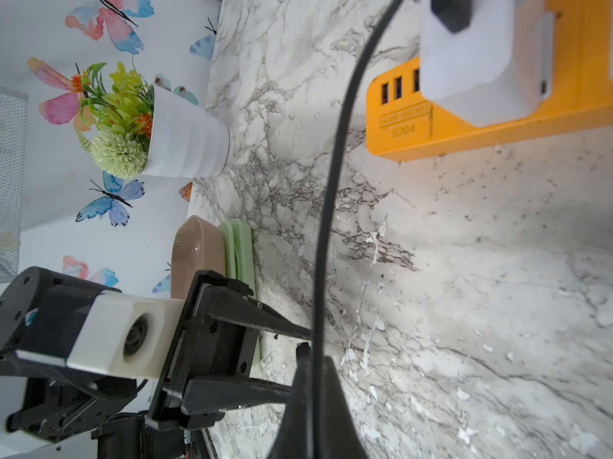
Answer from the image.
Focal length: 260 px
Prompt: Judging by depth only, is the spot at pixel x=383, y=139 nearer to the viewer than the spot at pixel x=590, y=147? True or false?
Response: False.

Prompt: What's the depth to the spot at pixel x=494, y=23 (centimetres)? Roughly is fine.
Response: 8cm or so.

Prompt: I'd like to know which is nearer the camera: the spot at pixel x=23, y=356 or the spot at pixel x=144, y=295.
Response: The spot at pixel x=23, y=356, it seems.

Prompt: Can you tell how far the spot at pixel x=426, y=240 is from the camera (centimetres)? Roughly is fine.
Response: It's roughly 17cm from the lens.

